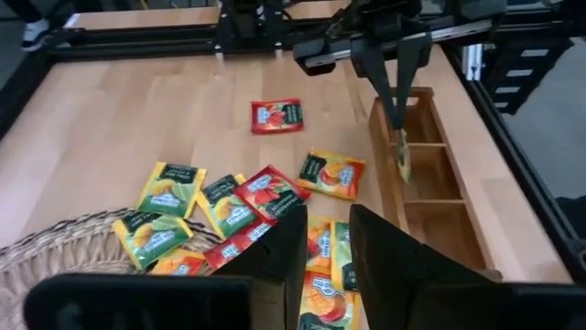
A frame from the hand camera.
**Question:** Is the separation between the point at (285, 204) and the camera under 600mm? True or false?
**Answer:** true

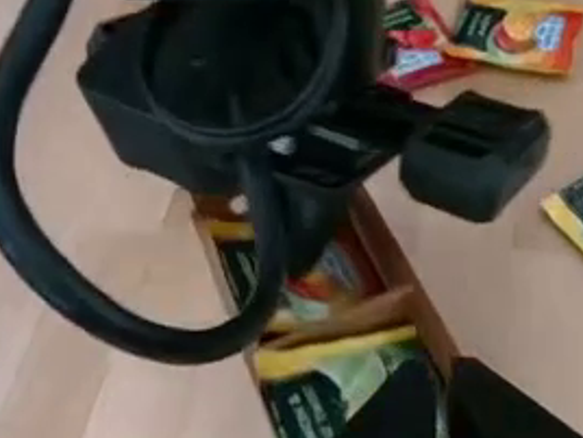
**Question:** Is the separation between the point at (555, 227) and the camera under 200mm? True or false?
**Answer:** false

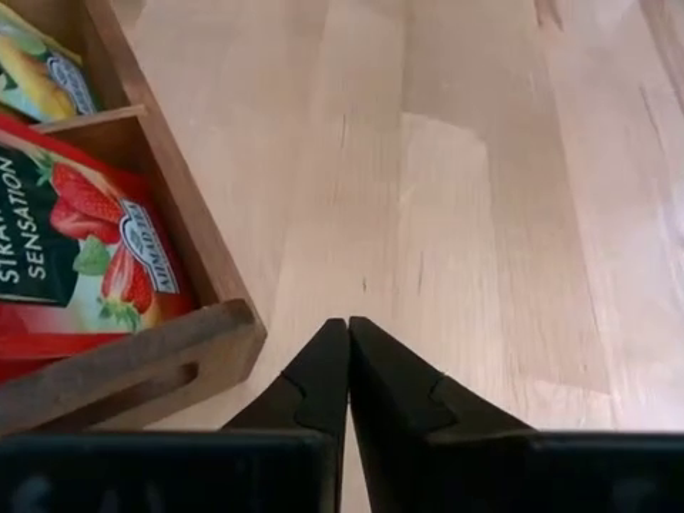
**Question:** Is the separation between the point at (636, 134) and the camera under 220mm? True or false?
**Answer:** false

